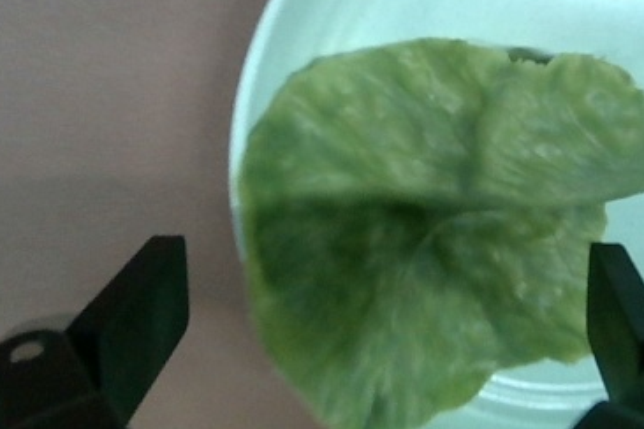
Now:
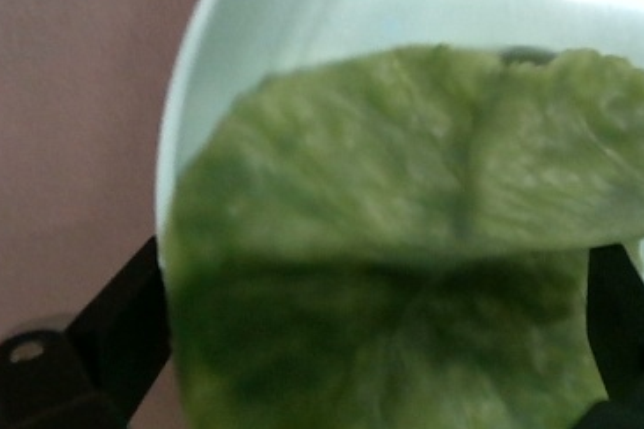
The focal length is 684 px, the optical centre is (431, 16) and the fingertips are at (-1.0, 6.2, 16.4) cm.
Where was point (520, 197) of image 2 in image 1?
[516, 165]
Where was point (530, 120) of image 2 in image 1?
[529, 106]
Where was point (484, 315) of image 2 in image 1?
[478, 252]
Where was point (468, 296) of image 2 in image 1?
[466, 236]
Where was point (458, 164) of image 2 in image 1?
[466, 135]
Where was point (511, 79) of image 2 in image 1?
[516, 73]
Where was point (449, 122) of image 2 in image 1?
[460, 101]
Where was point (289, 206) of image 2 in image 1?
[329, 162]
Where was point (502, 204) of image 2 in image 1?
[501, 170]
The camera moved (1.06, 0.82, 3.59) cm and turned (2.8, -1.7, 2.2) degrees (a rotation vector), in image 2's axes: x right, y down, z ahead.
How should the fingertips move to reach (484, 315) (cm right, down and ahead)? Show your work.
Same point in image 1: (478, 252)
Lens distortion: small
Without the rotation = (478, 252) rotated by (-2.8, 1.7, -2.2) degrees = (509, 288)
Parallax in y = 288 - 315 = -27 px
Pixels from centre = 288 - 16 = 272 px
Depth = (focal length × move down - pixels from centre × move ahead) / parallax = (684 × 0.82 - 272 × 3.59) / (-27) = (560.88 - 976.48) / (-27) = -415.6 / (-27) = 15.4 cm
Right of the camera = (x - centre x) × depth / focal length = (484 - 431) × 15.4 / 684 = 1.2 cm
Down from the camera = (y - centre y) × depth / focal length = (315 - 16) × 15.4 / 684 = 6.7 cm
From the fingertips = (right, down, depth) - fingertips = (1.2, 6.7, 15.4) - (-1.0, 6.2, 16.4) = (2.2, 0.5, -1.0) cm
Between the fingers? maybe
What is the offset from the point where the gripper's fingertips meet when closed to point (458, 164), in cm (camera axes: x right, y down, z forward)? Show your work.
Same point in image 1: (466, 135)
Lens distortion: small
Without the rotation = (466, 135) rotated by (-2.8, 1.7, -2.2) degrees = (492, 168)
Parallax in x = 492 - 458 = 34 px
Pixels from centre = 492 - 431 = 61 px
Depth = (focal length × move right - pixels from centre × move ahead) / parallax = (684 × 1.06 - 61 × 3.59) / 34 = (725.04 - 218.99) / 34 = 506.05 / 34 = 14.9 cm
Right of the camera = (x - centre x) × depth / focal length = (458 - 431) × 14.9 / 684 = 0.6 cm
Down from the camera = (y - centre y) × depth / focal length = (164 - 16) × 14.9 / 684 = 3.2 cm
From the fingertips = (right, down, depth) - fingertips = (0.6, 3.2, 14.9) - (-1.0, 6.2, 16.4) = (1.6, -3.0, -1.5) cm
Between the fingers? no
